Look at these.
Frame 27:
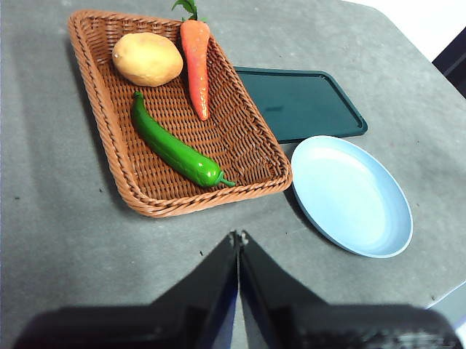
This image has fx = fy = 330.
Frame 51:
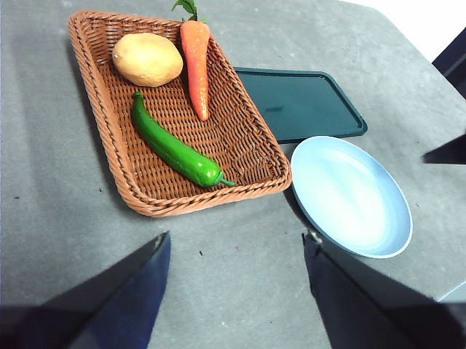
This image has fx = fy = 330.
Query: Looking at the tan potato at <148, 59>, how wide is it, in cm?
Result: About 8.3 cm
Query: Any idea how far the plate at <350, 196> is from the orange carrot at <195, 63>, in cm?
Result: About 29.1 cm
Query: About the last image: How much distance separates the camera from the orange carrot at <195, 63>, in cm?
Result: About 43.4 cm
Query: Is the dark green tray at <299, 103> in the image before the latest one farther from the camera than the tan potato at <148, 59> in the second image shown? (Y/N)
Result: Y
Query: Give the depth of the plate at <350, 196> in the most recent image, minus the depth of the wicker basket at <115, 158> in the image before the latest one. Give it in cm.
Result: 18.2 cm
